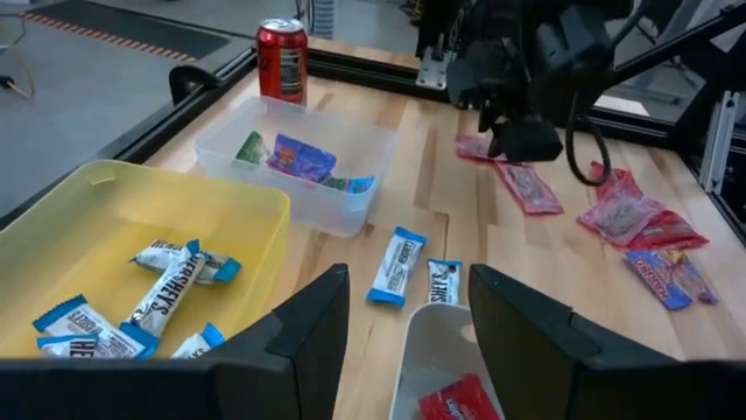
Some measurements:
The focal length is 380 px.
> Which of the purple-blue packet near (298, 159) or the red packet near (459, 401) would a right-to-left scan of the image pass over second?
The purple-blue packet.
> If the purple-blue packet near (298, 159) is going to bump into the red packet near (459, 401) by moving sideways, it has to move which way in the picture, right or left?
Right.
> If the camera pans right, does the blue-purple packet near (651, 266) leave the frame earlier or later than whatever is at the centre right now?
Later.
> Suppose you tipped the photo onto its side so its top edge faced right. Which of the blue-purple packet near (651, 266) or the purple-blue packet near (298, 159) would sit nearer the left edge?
The blue-purple packet.
